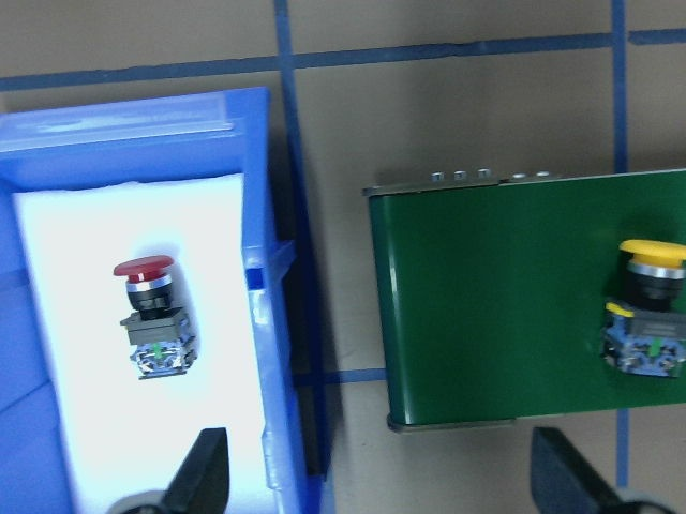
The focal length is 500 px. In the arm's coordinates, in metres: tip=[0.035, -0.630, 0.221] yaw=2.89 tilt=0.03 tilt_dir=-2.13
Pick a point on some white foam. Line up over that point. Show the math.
White foam: pixel (130, 428)
Going straight down, the gripper lands at: (362, 309)
Offset right in the picture: about -0.172 m
Offset up in the picture: about -0.080 m
Picture right, in the arm's axes = (cos(yaw), sin(yaw)) = (cos(2.89), sin(2.89)) = (-0.969, 0.249)
Picture up, in the arm's axes = (-sin(yaw), cos(yaw)) = (-0.249, -0.969)
Move = offset right * picture right + offset up * picture up = -0.172 * (-0.969, 0.249) + (-0.080) * (-0.249, -0.969) = (0.187, 0.035) m
Target = tip + move = (0.035, -0.630) + (0.187, 0.035) = (0.222, -0.595) m
Distance to move = sqrt(0.187^2 + 0.035^2) = 0.190 m
Lined up already (within 0.02 m)? 0.190 >= 0.02, so no
